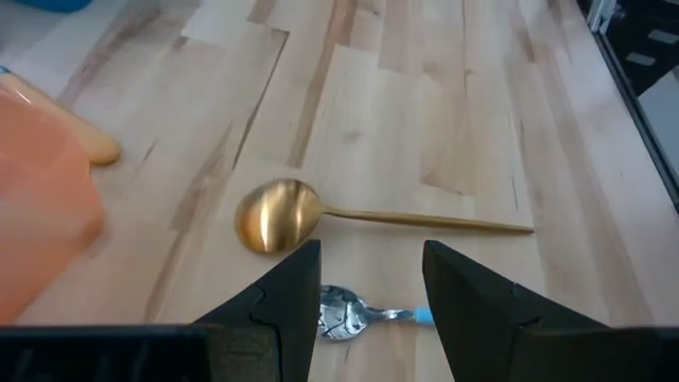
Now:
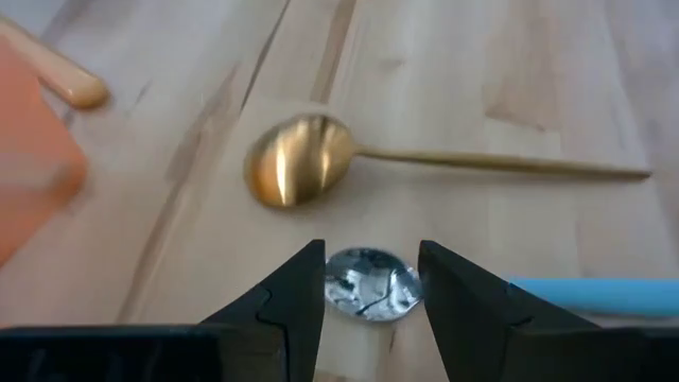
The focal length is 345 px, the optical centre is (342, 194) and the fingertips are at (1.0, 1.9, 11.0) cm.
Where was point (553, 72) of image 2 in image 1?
[473, 147]
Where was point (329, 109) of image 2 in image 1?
[302, 173]
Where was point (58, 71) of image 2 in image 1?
[81, 133]
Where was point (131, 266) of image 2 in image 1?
[143, 301]
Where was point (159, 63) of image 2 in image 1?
[163, 126]
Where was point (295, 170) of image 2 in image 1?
[275, 224]
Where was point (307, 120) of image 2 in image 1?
[285, 184]
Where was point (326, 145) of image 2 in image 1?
[299, 205]
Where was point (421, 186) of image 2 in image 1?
[372, 238]
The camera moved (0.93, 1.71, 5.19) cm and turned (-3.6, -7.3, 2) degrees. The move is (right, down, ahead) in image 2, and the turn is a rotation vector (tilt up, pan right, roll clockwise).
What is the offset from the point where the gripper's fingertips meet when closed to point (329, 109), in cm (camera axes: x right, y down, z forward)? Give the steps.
Same point in image 1: (302, 173)
Lens distortion: small
Corrected for the turn = (302, 173) rotated by (3.6, 7.3, -2) degrees = (345, 152)
Disparity in y = 152 - 109 = 43 px
Pixels from centre = 152 - 194 = -42 px
Depth = (focal length · move down - pixels from centre · move ahead) / disparity = (345 · 1.71 - (-42) · 5.19) / 43 = (589.95 - (-217.98)) / 43 = 807.93 / 43 = 18.8 cm
Right of the camera = (x - centre x) · depth / focal length = (329 - 342) · 18.8 / 345 = -0.7 cm
Down from the camera = (y - centre y) · depth / focal length = (109 - 194) · 18.8 / 345 = -4.6 cm
From the fingertips = (right, down, depth) - fingertips = (-0.7, -4.6, 18.8) - (1.0, 1.9, 11.0) = (-1.7, -6.5, 7.8) cm
Between the fingers? no
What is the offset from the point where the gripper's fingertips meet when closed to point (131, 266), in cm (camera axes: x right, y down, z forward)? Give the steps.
Same point in image 1: (143, 301)
Lens distortion: small
Corrected for the turn = (143, 301) rotated by (3.6, 7.3, -2) degrees = (204, 278)
Disparity in x = 204 - 131 = 73 px
Pixels from centre = 204 - 342 = -138 px
Depth = (focal length · move right - pixels from centre · move ahead) / disparity = (345 · 0.93 - (-138) · 5.19) / 73 = (320.85 - (-716.22)) / 73 = 1037.07 / 73 = 14.2 cm
Right of the camera = (x - centre x) · depth / focal length = (131 - 342) · 14.2 / 345 = -8.7 cm
Down from the camera = (y - centre y) · depth / focal length = (266 - 194) · 14.2 / 345 = 3.0 cm
From the fingertips = (right, down, depth) - fingertips = (-8.7, 3.0, 14.2) - (1.0, 1.9, 11.0) = (-9.7, 1.1, 3.2) cm
Between the fingers? no
